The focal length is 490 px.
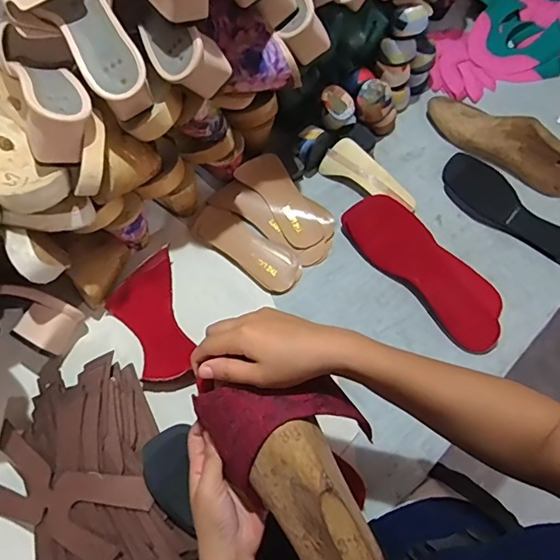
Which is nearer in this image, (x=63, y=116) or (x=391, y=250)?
(x=63, y=116)

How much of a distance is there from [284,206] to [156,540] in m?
0.448

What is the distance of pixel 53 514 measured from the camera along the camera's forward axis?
489mm

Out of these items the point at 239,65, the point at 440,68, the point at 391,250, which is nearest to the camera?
the point at 239,65

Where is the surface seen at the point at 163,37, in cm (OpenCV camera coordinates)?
(-11.8, -24.7, 49.2)

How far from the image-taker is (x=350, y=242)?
0.690 meters

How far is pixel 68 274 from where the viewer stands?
0.599 metres

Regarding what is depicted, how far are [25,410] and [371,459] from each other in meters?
0.413

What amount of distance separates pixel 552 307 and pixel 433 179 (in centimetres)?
24.7

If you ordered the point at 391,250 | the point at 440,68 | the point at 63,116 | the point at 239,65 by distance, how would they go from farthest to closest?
the point at 440,68 → the point at 391,250 → the point at 239,65 → the point at 63,116

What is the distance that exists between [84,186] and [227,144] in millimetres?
209

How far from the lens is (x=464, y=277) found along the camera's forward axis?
2.084 ft

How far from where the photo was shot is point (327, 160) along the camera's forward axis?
73.5 cm

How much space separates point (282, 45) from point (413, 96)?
350 millimetres

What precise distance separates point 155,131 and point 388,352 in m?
0.340

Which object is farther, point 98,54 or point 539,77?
point 539,77

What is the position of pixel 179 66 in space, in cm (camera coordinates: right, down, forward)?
(-9.8, -21.0, 47.6)

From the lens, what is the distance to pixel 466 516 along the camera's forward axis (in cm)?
44.8

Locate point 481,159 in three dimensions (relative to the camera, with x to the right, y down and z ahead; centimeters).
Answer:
(31.1, -18.6, 75.2)

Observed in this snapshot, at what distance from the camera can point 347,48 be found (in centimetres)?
75.1

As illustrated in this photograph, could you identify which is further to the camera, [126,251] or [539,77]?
[539,77]

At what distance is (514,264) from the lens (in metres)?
0.683

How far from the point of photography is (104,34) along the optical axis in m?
0.478
